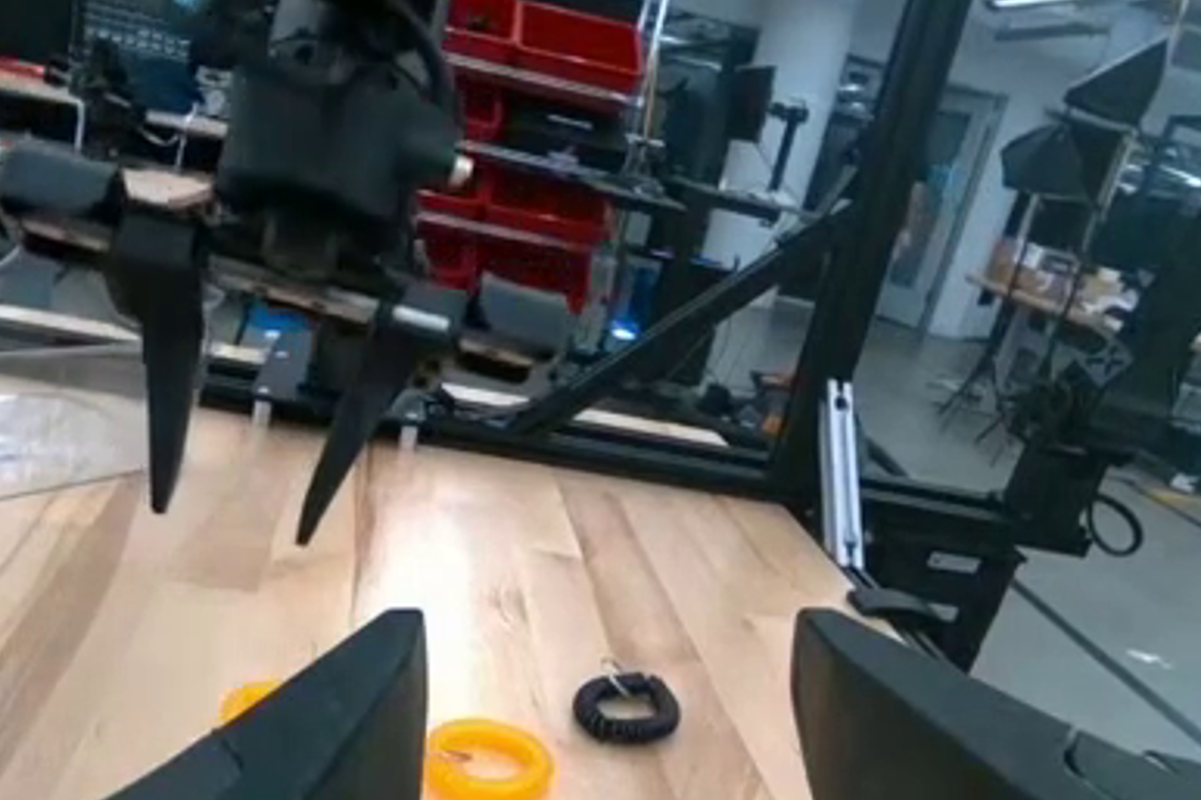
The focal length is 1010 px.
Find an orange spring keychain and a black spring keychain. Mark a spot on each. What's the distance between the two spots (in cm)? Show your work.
Orange spring keychain: at (471, 736), depth ≈ 42.2 cm
Black spring keychain: at (623, 683), depth ≈ 48.0 cm
Offset across the image ≈ 7.0 cm
Depth offset = 48.0 - 42.2 = 5.8 cm
Distance = sqrt(offset across the image^2 + depth offset^2) = sqrt(7.0^2 + 5.8^2) = 9.1 cm
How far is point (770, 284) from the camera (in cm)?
78.3
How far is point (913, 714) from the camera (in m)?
0.079
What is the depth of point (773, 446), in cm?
82.9
